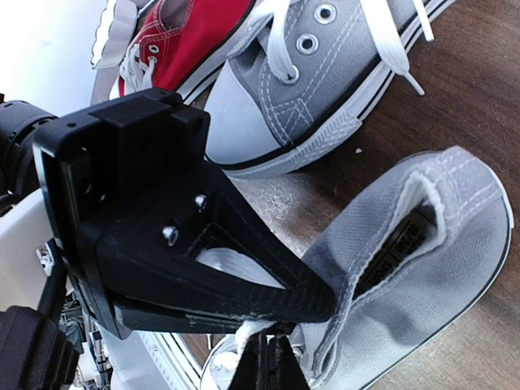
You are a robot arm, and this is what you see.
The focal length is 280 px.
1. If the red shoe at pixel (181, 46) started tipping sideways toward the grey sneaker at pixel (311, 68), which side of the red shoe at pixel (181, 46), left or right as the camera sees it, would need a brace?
right
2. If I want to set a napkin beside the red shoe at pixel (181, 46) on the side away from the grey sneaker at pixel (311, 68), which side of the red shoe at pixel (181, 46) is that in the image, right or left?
left
